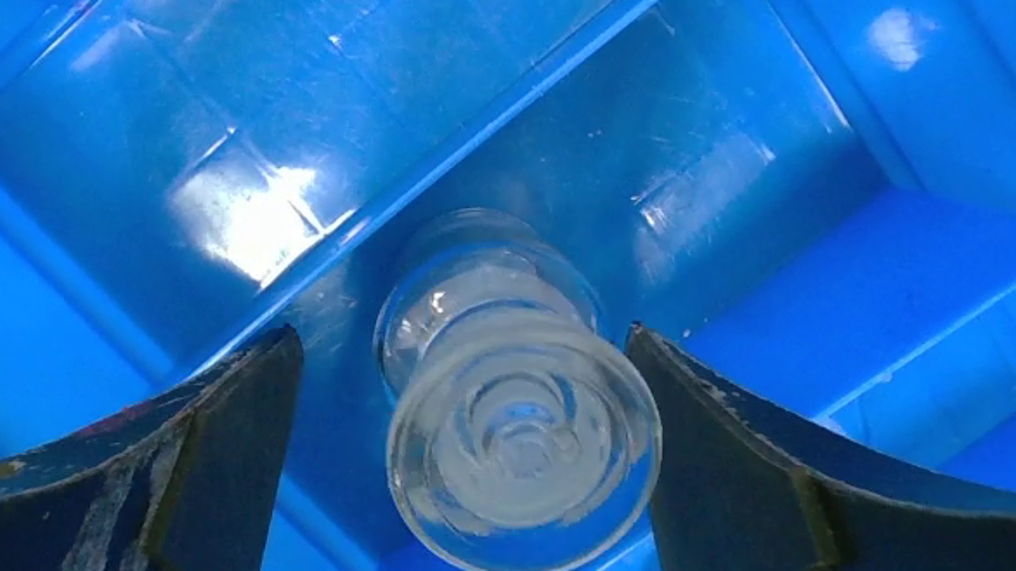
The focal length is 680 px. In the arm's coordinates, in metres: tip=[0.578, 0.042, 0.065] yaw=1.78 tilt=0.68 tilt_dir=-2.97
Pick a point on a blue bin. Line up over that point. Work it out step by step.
Blue bin: pixel (729, 54)
Where the gripper would land: (463, 342)
Offset right in the image ≈ 0.066 m
Offset up in the image ≈ 0.064 m
Image right, in the arm's axes = (cos(yaw), sin(yaw)) = (cos(1.78), sin(1.78)) = (-0.208, 0.978)
Image up, in the arm's axes = (-sin(yaw), cos(yaw)) = (-0.978, -0.208)
Move = offset right × image right + offset up × image up = 0.066 × (-0.208, 0.978) + 0.064 × (-0.978, -0.208) = (-0.076, 0.051) m
Target = tip + move = (0.578, 0.042) + (-0.076, 0.051) = (0.502, 0.093) m
Distance to move = √((-0.076)² + 0.051²) = 0.092 m
Lined up before the move (within 0.02 m)? 0.092 ≥ 0.02, so no
